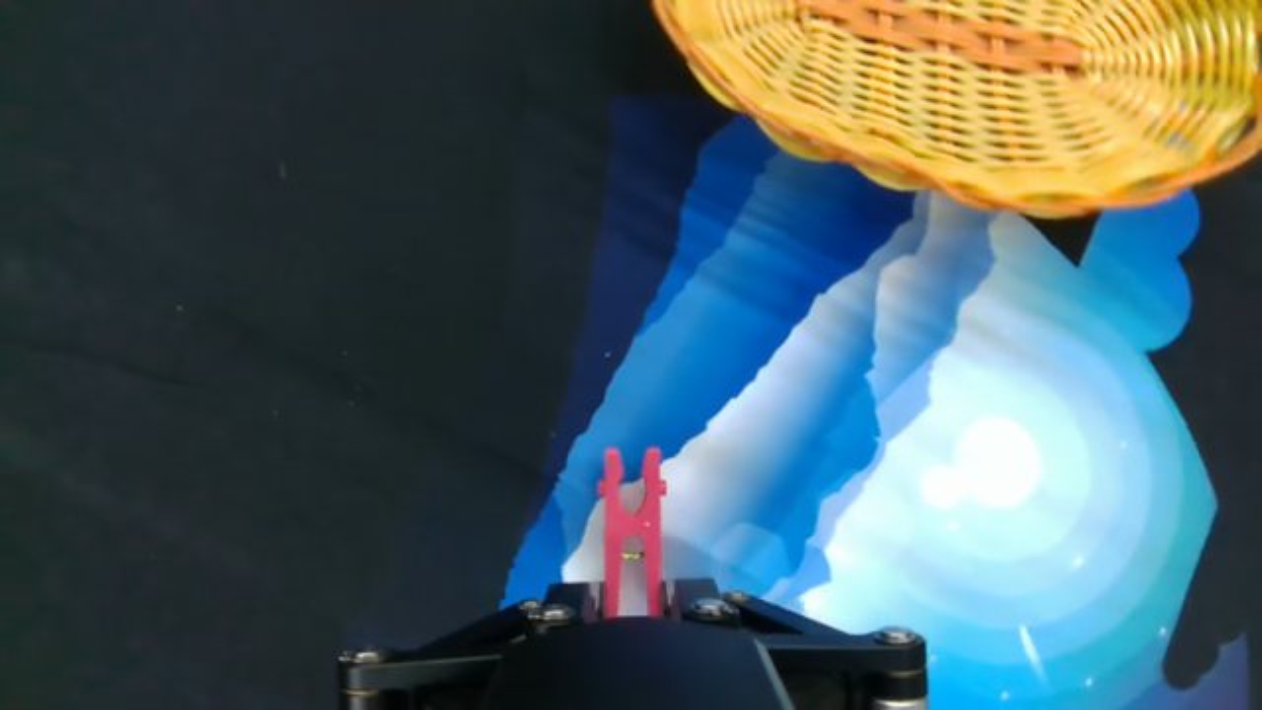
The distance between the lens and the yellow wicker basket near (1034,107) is 311 mm.
